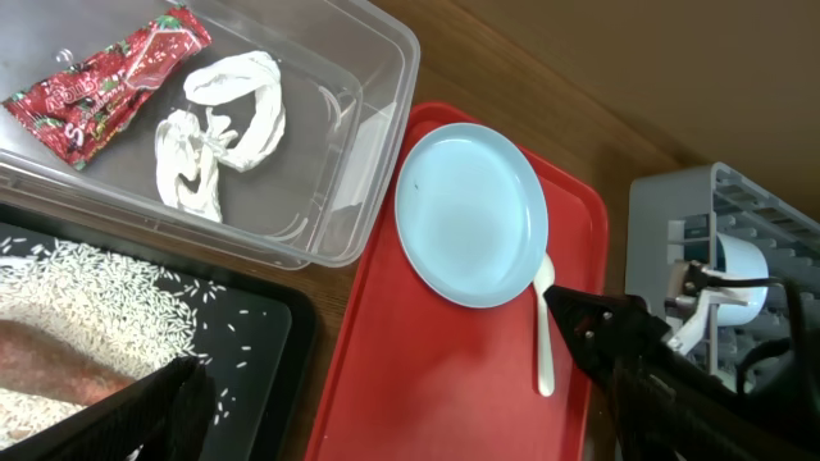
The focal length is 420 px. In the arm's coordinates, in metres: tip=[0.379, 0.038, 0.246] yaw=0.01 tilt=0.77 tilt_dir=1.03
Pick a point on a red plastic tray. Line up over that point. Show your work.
Red plastic tray: at (431, 397)
Going straight down, the gripper lands at: (257, 327)
Gap right in the picture ≈ 0.156 m
Gap up in the picture ≈ -0.065 m
Picture right, in the arm's axes = (cos(yaw), sin(yaw)) = (cos(0.01), sin(0.01)) = (1.000, 0.010)
Picture up, in the arm's axes = (-sin(yaw), cos(yaw)) = (-0.010, 1.000)
Move = gap right * picture right + gap up * picture up = 0.156 * (1.000, 0.010) + (-0.065) * (-0.010, 1.000) = (0.157, -0.063) m
New position = tip + move = (0.379, 0.038) + (0.157, -0.063) = (0.536, -0.025) m
Distance to move = sqrt(0.157^2 + (-0.063)^2) = 0.169 m
Lined up to begin with (within 0.02 m)? 0.169 >= 0.02, so no
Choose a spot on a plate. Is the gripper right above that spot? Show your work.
Plate: at (470, 205)
Going straight down, the gripper lands at: (257, 327)
Gap right in the picture ≈ 0.199 m
Gap up in the picture ≈ 0.121 m
Picture right, in the arm's axes = (cos(yaw), sin(yaw)) = (cos(0.01), sin(0.01)) = (1.000, 0.010)
Picture up, in the arm's axes = (-sin(yaw), cos(yaw)) = (-0.010, 1.000)
Move = gap right * picture right + gap up * picture up = 0.199 * (1.000, 0.010) + 0.121 * (-0.010, 1.000) = (0.198, 0.123) m
New position = tip + move = (0.379, 0.038) + (0.198, 0.123) = (0.577, 0.161) m
Distance to move = sqrt(0.198^2 + 0.123^2) = 0.233 m
Lined up (within 0.02 m)? 0.233 >= 0.02, so no
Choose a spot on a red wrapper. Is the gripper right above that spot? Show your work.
Red wrapper: at (78, 108)
Going straight down, the gripper lands at: (257, 327)
Gap right in the picture ≈ -0.127 m
Gap up in the picture ≈ 0.144 m
Picture right, in the arm's axes = (cos(yaw), sin(yaw)) = (cos(0.01), sin(0.01)) = (1.000, 0.010)
Picture up, in the arm's axes = (-sin(yaw), cos(yaw)) = (-0.010, 1.000)
Move = gap right * picture right + gap up * picture up = -0.127 * (1.000, 0.010) + 0.144 * (-0.010, 1.000) = (-0.128, 0.143) m
New position = tip + move = (0.379, 0.038) + (-0.128, 0.143) = (0.251, 0.181) m
Distance to move = sqrt((-0.128)^2 + 0.143^2) = 0.192 m
Lined up (within 0.02 m)? 0.192 >= 0.02, so no
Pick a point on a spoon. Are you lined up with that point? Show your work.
Spoon: at (542, 274)
Going straight down, the gripper lands at: (257, 327)
Gap right in the picture ≈ 0.295 m
Gap up in the picture ≈ 0.054 m
Picture right, in the arm's axes = (cos(yaw), sin(yaw)) = (cos(0.01), sin(0.01)) = (1.000, 0.010)
Picture up, in the arm's axes = (-sin(yaw), cos(yaw)) = (-0.010, 1.000)
Move = gap right * picture right + gap up * picture up = 0.295 * (1.000, 0.010) + 0.054 * (-0.010, 1.000) = (0.294, 0.057) m
New position = tip + move = (0.379, 0.038) + (0.294, 0.057) = (0.673, 0.095) m
Distance to move = sqrt(0.294^2 + 0.057^2) = 0.299 m
Lined up (within 0.02 m)? 0.299 >= 0.02, so no
